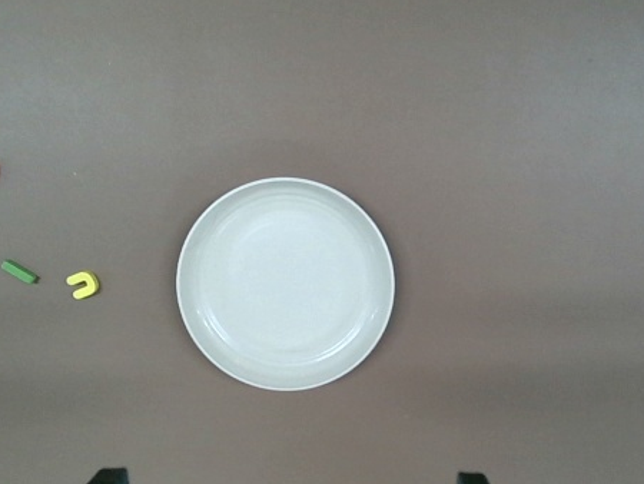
Q: Q: distance between the spot at pixel <0, 480> and the spot at pixel <563, 247>, in millimetres?
A: 609 millimetres.
Q: Checking: how far is the spot at pixel <77, 331> from my camera right now, in millimetres?
A: 535 millimetres.
Q: What's the distance to the spot at pixel <274, 451> from the camera position, in millimetres?
A: 547 millimetres.
